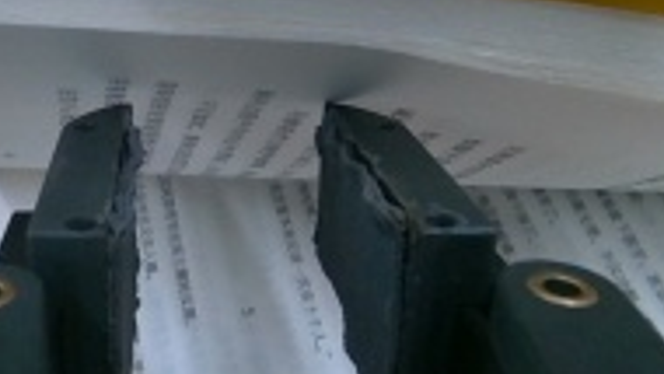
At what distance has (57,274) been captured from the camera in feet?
0.229

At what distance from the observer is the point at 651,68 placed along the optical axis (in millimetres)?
105

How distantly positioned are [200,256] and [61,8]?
0.108m

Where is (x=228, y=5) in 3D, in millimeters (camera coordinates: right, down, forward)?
(-12, -22, 90)

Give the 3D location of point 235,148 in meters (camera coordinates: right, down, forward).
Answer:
(-0.019, -0.008, 0.151)

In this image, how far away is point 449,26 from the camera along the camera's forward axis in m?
0.098

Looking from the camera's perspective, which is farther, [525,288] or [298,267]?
[298,267]

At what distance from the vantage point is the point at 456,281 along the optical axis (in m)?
0.077

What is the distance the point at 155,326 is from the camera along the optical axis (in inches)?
6.93

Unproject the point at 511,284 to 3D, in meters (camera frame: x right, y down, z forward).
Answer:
(0.016, 0.009, 0.075)

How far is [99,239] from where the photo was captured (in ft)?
0.229

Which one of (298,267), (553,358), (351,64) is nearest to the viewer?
(553,358)

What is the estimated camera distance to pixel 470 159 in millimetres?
157

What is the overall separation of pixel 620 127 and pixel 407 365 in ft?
0.239

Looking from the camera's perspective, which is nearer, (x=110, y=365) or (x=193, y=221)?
(x=110, y=365)

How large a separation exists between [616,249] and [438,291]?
0.428ft

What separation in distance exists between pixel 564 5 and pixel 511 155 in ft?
0.179

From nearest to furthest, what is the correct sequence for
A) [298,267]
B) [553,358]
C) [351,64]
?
[553,358] < [351,64] < [298,267]

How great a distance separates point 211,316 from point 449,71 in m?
0.099

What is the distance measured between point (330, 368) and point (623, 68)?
97 mm

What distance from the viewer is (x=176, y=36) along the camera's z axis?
0.090 m

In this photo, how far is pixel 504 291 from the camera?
0.074 m

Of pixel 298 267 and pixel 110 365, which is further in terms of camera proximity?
pixel 298 267
